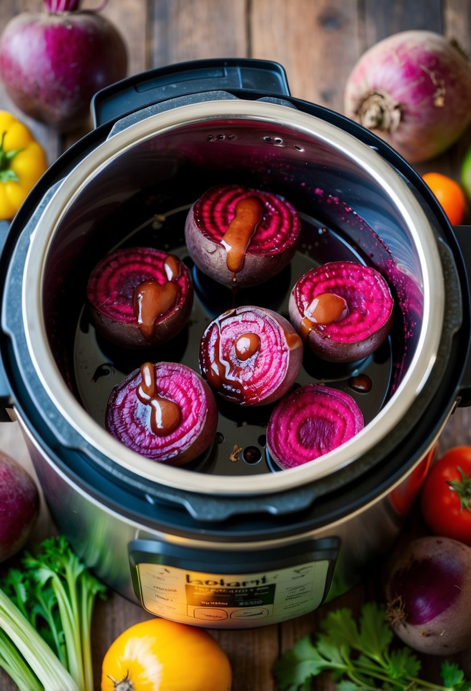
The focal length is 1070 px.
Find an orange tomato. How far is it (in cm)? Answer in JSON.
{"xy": [447, 195], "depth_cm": 74.9}
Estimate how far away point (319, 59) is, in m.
0.828
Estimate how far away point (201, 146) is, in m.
0.644
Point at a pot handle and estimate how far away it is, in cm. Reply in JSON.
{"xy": [188, 84], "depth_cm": 63.5}
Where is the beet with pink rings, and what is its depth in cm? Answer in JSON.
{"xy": [242, 235], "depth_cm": 62.8}
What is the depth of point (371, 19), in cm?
83.5
